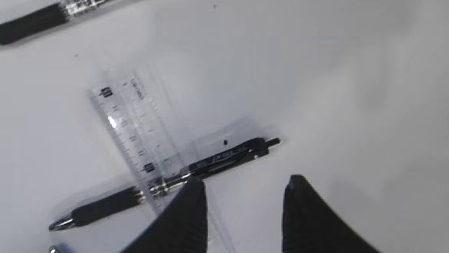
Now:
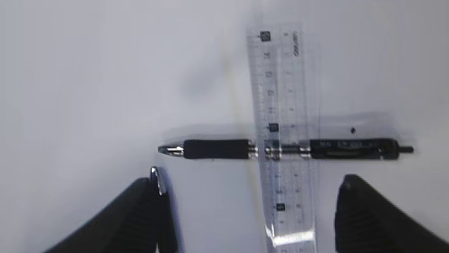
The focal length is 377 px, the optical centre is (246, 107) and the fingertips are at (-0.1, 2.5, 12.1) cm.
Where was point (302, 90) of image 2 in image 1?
[160, 126]
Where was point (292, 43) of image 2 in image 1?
[134, 90]
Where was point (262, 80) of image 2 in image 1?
[120, 131]
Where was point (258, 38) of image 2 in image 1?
[100, 96]
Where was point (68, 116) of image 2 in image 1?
out of view
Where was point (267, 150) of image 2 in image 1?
[152, 190]
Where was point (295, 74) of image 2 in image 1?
[148, 115]
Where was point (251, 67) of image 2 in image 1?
[105, 123]
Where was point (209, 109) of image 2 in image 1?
[86, 174]
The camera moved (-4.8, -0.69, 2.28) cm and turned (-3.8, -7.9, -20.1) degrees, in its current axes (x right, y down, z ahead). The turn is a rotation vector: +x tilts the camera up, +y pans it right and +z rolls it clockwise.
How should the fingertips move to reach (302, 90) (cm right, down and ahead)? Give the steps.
Match in image 1: (160, 126)
Lens distortion: small
Corrected for the turn = (160, 126) rotated by (3.8, 7.9, 20.1) degrees = (215, 80)
Parallax in x = 215 - 302 = -87 px
Pixels from centre = 215 - 246 = -31 px
Depth = (focal length * move right - pixels from centre * move ahead) / parallax = (377 * (-4.8) - (-31) * 2.28) / (-87) = (-1809.6 - (-70.68)) / (-87) = -1738.92 / (-87) = 20.0 cm
Right of the camera = (x - centre x) * depth / focal length = (302 - 246) * 20.0 / 377 = 3.0 cm
Down from the camera = (y - centre y) * depth / focal length = (90 - 107) * 20.0 / 377 = -0.9 cm
Offset = (right, down, depth) - fingertips = (3.0, -0.9, 20.0) - (-0.1, 2.5, 12.1) = (3.1, -3.4, 7.9) cm
Between the fingers? no
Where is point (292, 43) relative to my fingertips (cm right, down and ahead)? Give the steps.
Match in image 1: (134, 90)
Lens distortion: small
Corrected for the turn = (134, 90) rotated by (3.8, 7.9, 20.1) degrees = (204, 38)
Parallax in x = 204 - 292 = -88 px
Pixels from centre = 204 - 246 = -42 px
Depth = (focal length * move right - pixels from centre * move ahead) / parallax = (377 * (-4.8) - (-42) * 2.28) / (-88) = (-1809.6 - (-95.76)) / (-88) = -1713.84 / (-88) = 19.5 cm
Right of the camera = (x - centre x) * depth / focal length = (292 - 246) * 19.5 / 377 = 2.4 cm
Down from the camera = (y - centre y) * depth / focal length = (43 - 107) * 19.5 / 377 = -3.3 cm
Offset = (right, down, depth) - fingertips = (2.4, -3.3, 19.5) - (-0.1, 2.5, 12.1) = (2.5, -5.8, 7.4) cm
Between the fingers? no
